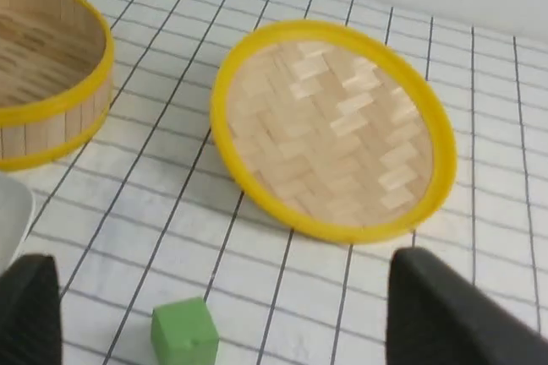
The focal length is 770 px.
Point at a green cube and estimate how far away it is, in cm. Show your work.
Location: (184, 329)
Edges: (153, 345), (215, 328)
Apparent size = √((215 - 153)² + (345 - 328)²) = 64 px
True size ≈ 4.2 cm
Depth = focal length × true size / apparent size = 770 × 4.2 / 64 = 50.5 cm
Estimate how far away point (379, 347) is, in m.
0.538
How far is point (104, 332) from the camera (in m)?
0.523
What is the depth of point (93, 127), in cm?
67.1
